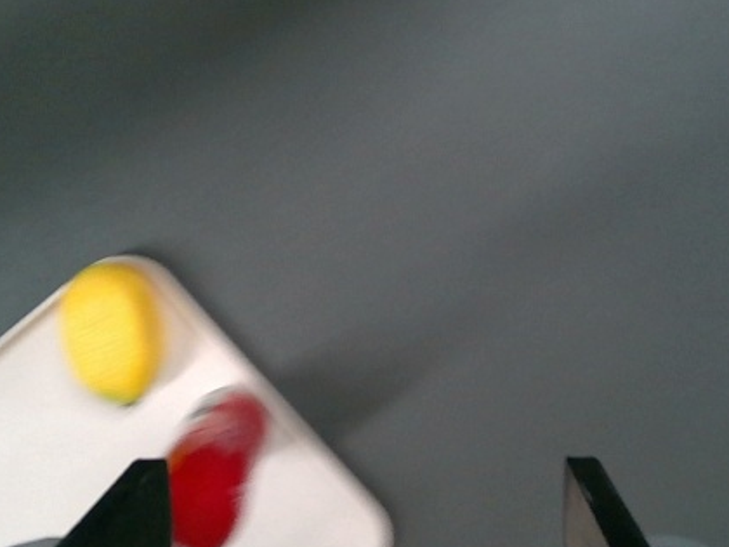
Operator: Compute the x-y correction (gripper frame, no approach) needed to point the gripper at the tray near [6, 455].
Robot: You'd move 23.6 centimetres to the left and 11.1 centimetres down.
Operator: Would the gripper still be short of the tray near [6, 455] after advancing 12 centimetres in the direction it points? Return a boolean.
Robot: True
